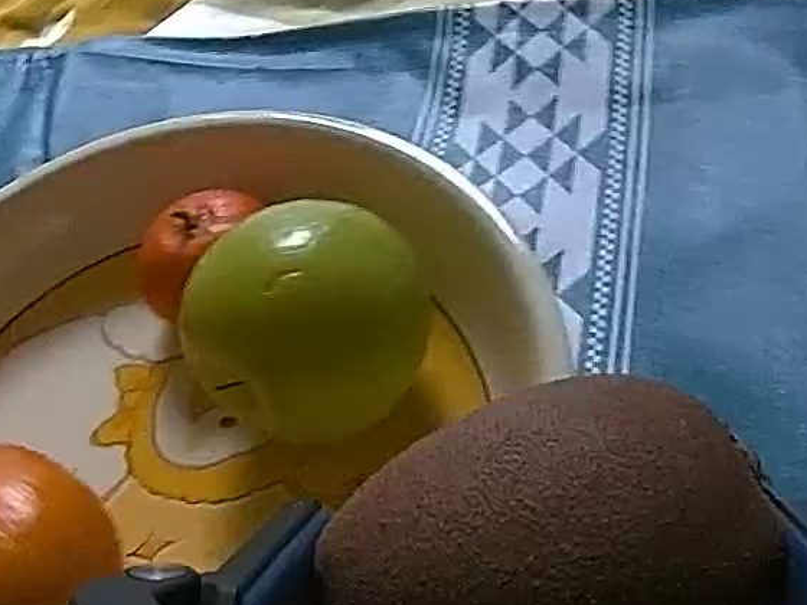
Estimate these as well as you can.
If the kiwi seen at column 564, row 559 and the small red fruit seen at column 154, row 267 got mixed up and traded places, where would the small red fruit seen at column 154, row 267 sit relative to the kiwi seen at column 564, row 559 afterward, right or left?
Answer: right
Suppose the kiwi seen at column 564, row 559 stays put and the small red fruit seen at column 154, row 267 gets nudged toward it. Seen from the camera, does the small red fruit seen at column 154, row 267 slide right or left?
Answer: right
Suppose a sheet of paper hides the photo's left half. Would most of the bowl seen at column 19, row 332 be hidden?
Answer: yes
